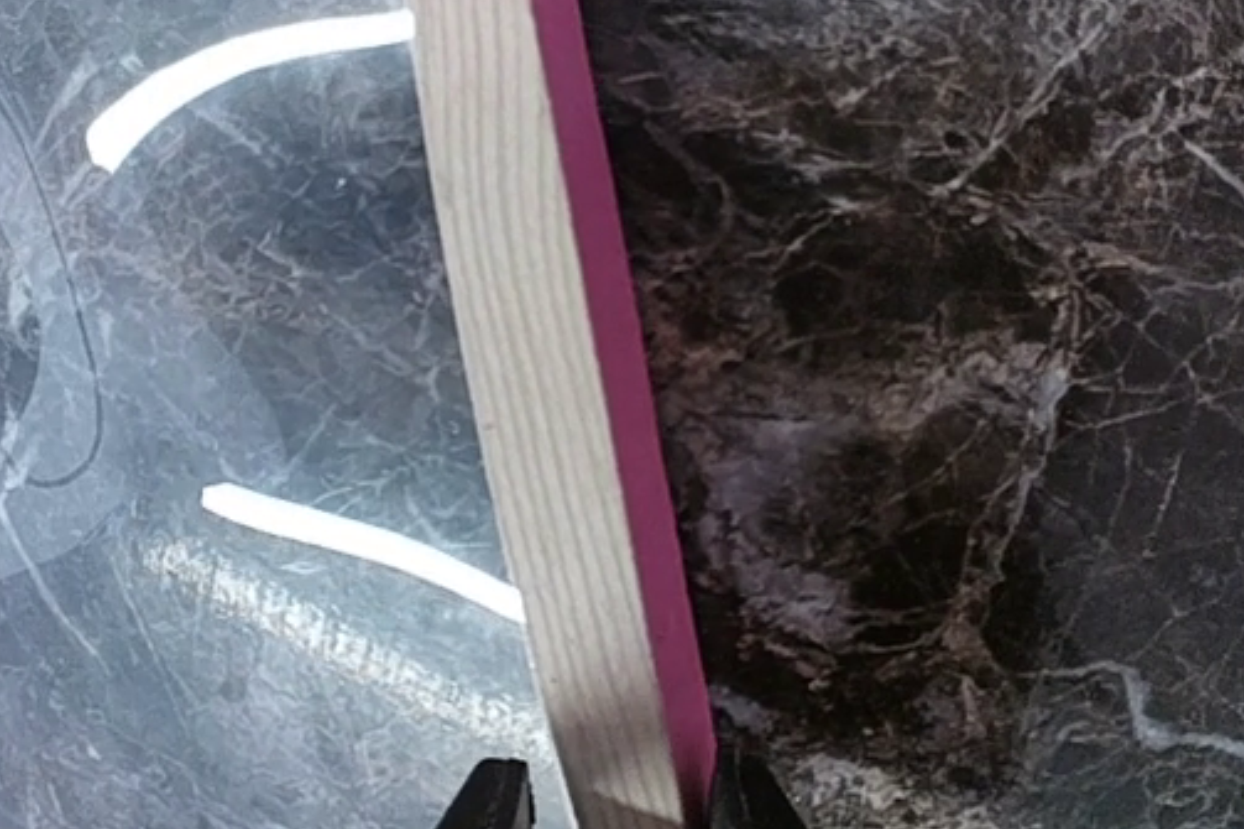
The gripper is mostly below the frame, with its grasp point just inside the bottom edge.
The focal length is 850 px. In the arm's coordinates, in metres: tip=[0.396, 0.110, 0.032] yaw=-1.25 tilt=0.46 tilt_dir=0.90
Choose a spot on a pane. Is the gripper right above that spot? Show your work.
Pane: at (152, 721)
Spot straight below the gripper: (623, 784)
Gap right in the image ~ -0.102 m
Gap up in the image ~ -0.021 m (measured in the arm's xy plane; from this camera angle, the point appears above the landing spot)
Image right, in the arm's axes = (cos(yaw), sin(yaw)) = (cos(-1.25), sin(-1.25)) = (0.315, -0.949)
Image up, in the arm's axes = (-sin(yaw), cos(yaw)) = (0.949, 0.315)
Move = gap right * image right + gap up * image up = -0.102 * (0.315, -0.949) + (-0.021) * (0.949, 0.315) = (-0.052, 0.090) m
Goal = tip + move = (0.396, 0.110) + (-0.052, 0.090) = (0.344, 0.200) m
Length of the move = sqrt((-0.052)**2 + 0.090**2) = 0.104 m
Lined up (within 0.02 m)? 0.104 >= 0.02, so no
